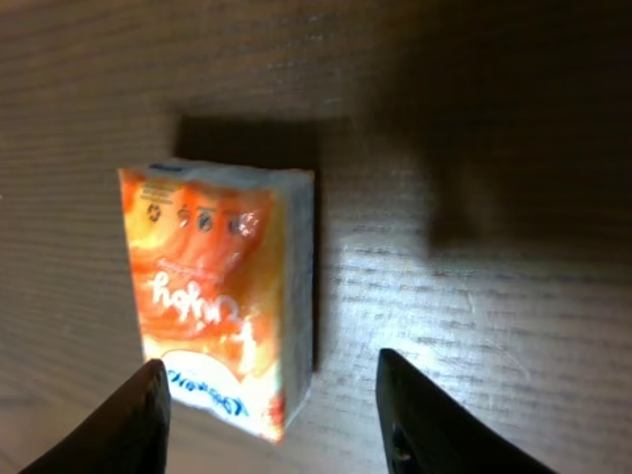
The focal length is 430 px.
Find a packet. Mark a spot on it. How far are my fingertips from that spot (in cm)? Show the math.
Where the fingertips would meet: pixel (261, 392), depth ≈ 9.5 cm
Packet: pixel (217, 217), depth ≈ 10.1 cm
Ahead = object depth - fingertip depth = 10.1 - 9.5 = 0.6 cm
Right of the fingertips ≈ -1.0 cm
Down from the fingertips ≈ -3.9 cm
Distance = √(ahead² + right² + down²) = √(0.6² + (-1.0)² + (-3.9)²) = 4.1 cm
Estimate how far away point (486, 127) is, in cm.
9.8
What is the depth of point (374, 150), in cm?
11.1
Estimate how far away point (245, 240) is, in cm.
10.0
